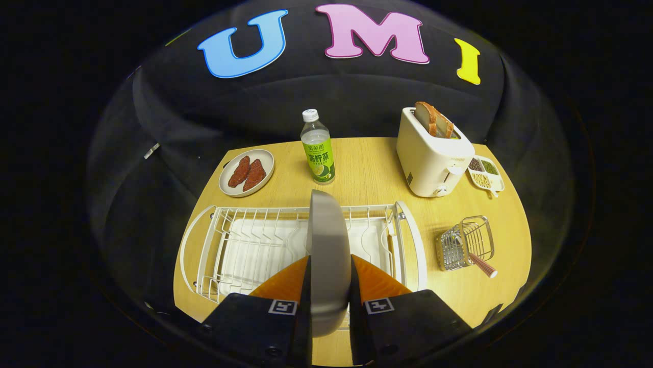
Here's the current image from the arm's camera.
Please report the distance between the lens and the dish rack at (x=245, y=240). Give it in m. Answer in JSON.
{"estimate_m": 0.332}
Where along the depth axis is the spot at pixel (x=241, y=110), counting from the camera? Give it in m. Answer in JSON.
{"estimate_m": 0.479}
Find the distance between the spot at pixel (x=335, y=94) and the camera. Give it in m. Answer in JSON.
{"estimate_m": 0.459}
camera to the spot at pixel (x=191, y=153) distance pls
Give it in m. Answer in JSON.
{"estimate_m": 0.613}
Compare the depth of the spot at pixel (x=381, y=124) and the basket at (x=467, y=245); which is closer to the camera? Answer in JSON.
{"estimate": "basket at (x=467, y=245)"}
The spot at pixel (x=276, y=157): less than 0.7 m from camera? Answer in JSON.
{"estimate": true}
